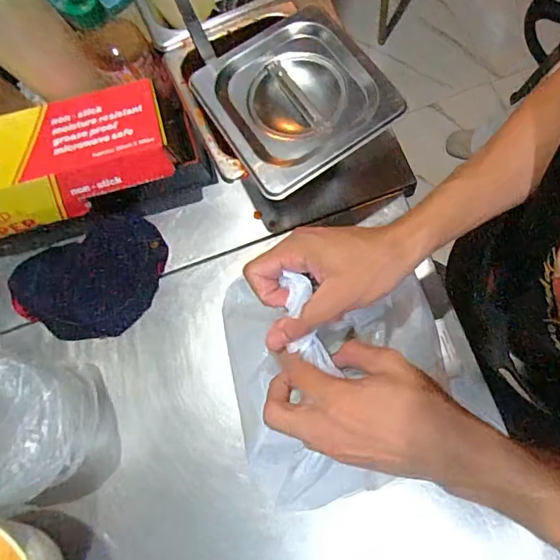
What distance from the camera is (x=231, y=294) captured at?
1.588 feet

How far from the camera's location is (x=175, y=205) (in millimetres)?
622

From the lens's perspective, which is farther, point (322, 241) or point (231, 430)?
point (231, 430)

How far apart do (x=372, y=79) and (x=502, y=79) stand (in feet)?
4.196

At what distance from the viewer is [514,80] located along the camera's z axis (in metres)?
1.379

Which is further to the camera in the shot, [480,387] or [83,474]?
[83,474]

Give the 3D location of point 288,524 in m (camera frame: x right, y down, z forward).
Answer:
(0.016, 0.246, 0.509)

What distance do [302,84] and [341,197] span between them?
16.2 cm

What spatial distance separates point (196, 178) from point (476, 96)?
1.220 metres

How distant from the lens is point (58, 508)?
55.1 centimetres

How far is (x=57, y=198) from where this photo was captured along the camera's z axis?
21.77 inches

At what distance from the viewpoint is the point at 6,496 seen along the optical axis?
473 millimetres

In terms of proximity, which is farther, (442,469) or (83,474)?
(83,474)

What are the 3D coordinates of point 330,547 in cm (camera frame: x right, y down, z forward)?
(5.8, 26.9, 50.3)

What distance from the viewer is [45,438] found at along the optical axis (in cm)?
47.0

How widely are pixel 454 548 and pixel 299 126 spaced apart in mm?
465

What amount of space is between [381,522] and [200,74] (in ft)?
1.669

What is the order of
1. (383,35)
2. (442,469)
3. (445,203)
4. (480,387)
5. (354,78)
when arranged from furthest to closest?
(383,35), (480,387), (354,78), (445,203), (442,469)

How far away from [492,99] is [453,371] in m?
1.319

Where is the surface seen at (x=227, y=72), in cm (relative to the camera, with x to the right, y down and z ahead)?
(-5.3, -22.0, 47.4)

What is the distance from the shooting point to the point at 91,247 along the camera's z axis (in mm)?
619

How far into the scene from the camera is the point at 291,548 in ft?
1.659

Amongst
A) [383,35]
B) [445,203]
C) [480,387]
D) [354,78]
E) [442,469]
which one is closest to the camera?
[442,469]
